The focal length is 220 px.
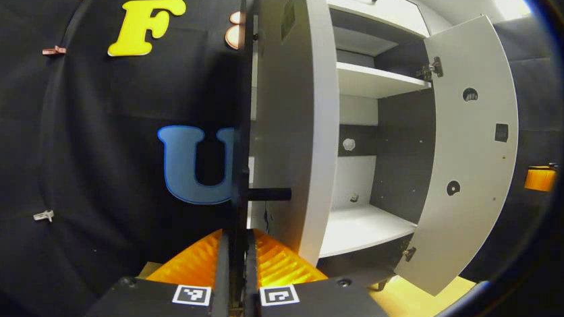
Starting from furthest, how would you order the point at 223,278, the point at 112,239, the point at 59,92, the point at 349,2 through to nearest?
the point at 112,239 → the point at 59,92 → the point at 349,2 → the point at 223,278

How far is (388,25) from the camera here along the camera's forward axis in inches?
16.49

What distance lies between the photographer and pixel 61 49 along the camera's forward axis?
36.1cm

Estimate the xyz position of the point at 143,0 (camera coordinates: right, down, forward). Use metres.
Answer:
(-0.518, -0.712, 0.497)

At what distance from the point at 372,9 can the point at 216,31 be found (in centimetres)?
55.2

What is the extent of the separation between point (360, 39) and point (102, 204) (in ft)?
3.654

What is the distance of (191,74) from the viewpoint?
0.632 metres

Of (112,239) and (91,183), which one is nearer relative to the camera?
(91,183)

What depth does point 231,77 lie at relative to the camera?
0.680 m

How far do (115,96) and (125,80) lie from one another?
0.248 ft

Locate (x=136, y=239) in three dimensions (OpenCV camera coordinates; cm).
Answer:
(-54.3, 39.7, 66.0)

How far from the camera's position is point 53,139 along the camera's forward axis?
0.435m

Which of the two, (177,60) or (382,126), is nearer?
(177,60)

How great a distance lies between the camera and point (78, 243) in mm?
532

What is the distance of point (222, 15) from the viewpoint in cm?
62.8

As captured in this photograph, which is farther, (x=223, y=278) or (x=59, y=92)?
(x=59, y=92)

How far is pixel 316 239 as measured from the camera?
0.405 feet

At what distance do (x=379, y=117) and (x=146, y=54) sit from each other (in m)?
0.898

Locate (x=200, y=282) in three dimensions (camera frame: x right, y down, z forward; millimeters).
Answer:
(-30, 62, 74)

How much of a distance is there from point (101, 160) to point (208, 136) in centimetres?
41.4

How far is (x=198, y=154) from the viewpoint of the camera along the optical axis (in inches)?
27.08

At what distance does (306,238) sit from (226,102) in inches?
25.99

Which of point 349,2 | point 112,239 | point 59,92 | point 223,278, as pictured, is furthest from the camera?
point 112,239
